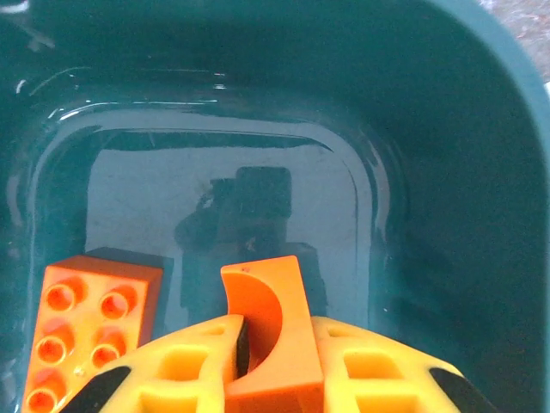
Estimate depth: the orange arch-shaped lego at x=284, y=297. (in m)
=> 0.075 meters from the camera.
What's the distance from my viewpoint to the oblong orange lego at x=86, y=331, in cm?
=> It's roughly 10.4 centimeters from the lens.
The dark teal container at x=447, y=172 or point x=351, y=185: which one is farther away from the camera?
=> Point x=351, y=185 is the more distant one.
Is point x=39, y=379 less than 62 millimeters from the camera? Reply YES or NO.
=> NO
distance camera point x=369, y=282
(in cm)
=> Roughly 13.0 centimeters from the viewpoint.
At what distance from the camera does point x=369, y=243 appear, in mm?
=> Point x=369, y=243 sits about 129 millimeters away.
